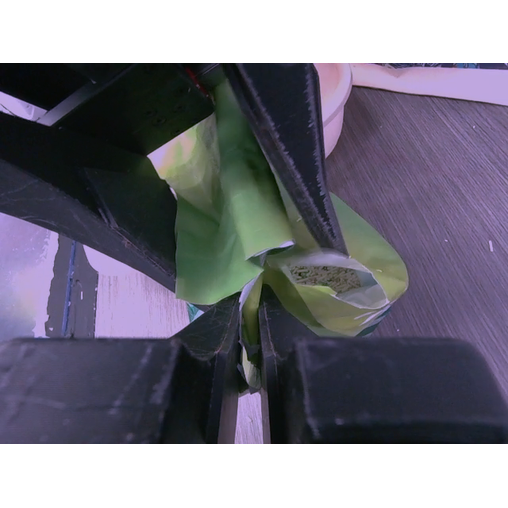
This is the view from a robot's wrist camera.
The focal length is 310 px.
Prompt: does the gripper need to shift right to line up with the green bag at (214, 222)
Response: No

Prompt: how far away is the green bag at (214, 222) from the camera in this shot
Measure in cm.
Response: Roughly 13.3 centimetres

